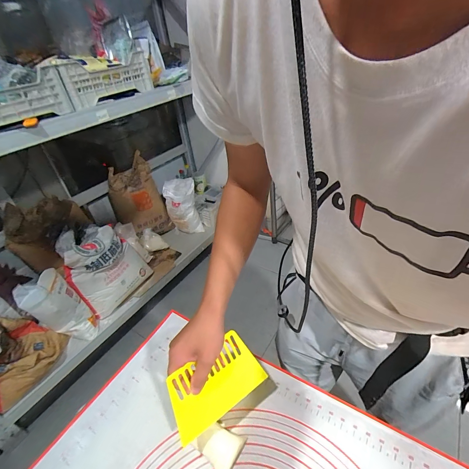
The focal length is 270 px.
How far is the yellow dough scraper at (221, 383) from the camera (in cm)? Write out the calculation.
Edges: (177, 430), (262, 366)
Physical size ≈ 16.9 cm
Size in the image = √((262 - 177)² + (430 - 366)²) = 106 px
Distance = focal length × physical size / size in the image = 270 × 16.9 / 106 = 43.0 cm
